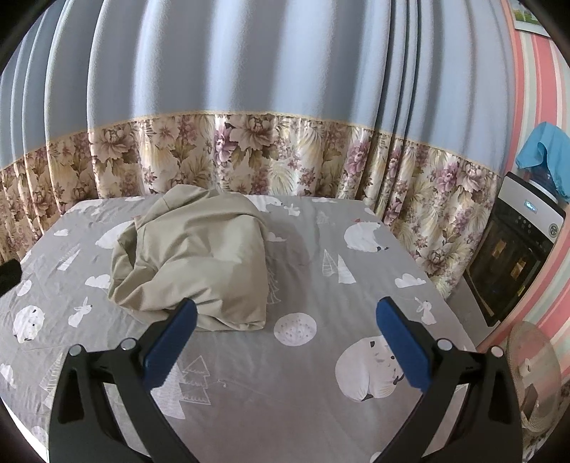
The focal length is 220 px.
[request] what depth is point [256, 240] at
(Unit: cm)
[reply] roughly 29.4 cm
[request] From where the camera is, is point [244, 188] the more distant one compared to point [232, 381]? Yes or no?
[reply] yes
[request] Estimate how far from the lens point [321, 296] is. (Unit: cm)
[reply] roughly 33.5 cm
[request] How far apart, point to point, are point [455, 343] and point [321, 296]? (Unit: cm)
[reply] roughly 25.5 cm
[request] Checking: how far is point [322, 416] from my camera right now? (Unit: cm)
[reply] roughly 17.7 cm
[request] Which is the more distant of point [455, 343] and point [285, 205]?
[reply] point [285, 205]
